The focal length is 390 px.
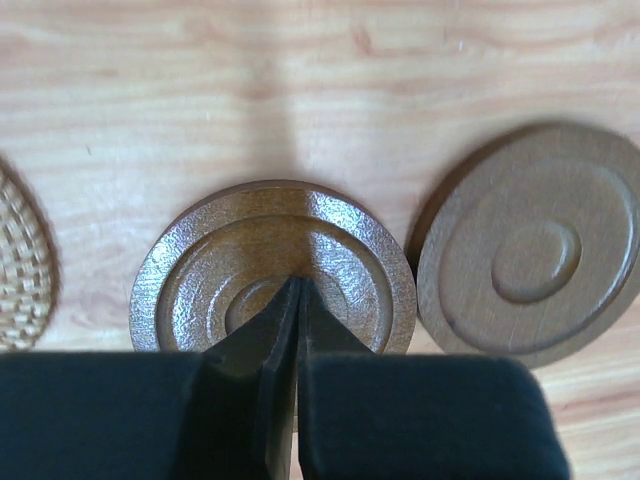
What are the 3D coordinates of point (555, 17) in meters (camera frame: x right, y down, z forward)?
(0.083, -0.077, 0.134)

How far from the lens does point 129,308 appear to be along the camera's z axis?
0.491 ft

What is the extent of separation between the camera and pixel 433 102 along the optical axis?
0.456ft

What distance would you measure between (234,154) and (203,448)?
4.36 inches

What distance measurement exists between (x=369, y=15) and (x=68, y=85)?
9.8cm

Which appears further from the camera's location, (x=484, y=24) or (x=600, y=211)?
(x=600, y=211)

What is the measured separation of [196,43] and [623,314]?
8.82 inches

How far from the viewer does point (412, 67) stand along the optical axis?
134 mm

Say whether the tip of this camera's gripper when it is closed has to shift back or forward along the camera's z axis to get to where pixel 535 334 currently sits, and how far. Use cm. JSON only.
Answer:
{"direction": "forward", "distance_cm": 2.5}

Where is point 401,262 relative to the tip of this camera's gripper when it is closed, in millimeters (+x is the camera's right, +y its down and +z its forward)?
(39, -10, 0)

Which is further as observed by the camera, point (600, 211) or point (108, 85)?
point (600, 211)

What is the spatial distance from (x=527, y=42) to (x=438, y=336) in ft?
0.382

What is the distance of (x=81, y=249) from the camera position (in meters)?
0.139

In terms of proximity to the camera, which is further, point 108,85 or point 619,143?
point 619,143

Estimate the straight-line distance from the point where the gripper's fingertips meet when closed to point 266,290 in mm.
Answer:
13

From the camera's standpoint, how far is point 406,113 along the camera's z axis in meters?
0.139

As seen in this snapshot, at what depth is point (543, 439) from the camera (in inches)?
1.21

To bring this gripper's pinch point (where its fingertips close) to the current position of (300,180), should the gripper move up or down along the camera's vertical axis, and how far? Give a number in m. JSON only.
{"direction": "up", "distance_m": 0.040}

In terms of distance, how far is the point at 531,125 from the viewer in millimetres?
147

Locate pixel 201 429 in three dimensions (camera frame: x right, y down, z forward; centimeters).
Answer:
(-1.1, 1.8, 3.7)

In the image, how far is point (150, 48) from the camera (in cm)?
12.0

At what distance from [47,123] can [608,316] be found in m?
0.237

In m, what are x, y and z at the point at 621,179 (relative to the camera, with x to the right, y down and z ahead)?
(0.121, -0.023, 0.153)

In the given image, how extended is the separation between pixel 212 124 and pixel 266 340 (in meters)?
0.079

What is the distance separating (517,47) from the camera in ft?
0.447
